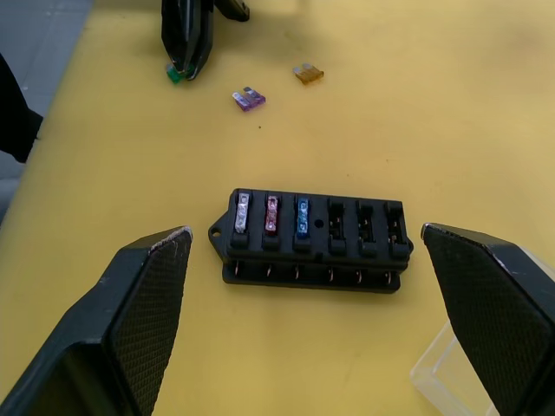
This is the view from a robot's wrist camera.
Prompt: Which is the far one, the spot at (492,315) or the blue fuse at pixel (302,217)?
Response: The blue fuse at pixel (302,217)

Prompt: Which of these two is further from the camera: the spot at (525,297), the spot at (409,392)?
Response: The spot at (409,392)

Prompt: Depth to the spot at (529,308), please. Don't use digits.
Response: Sixty millimetres

Prompt: Is the spot at (160,310) in excess of 50 millimetres from the lens?
Response: Yes

Prompt: Say the depth of the spot at (356,219). Don't use digits.
Response: One hundred eighty-two millimetres

Prompt: the camera and the spot at (200,80) more than 100 millimetres apart?
Response: Yes

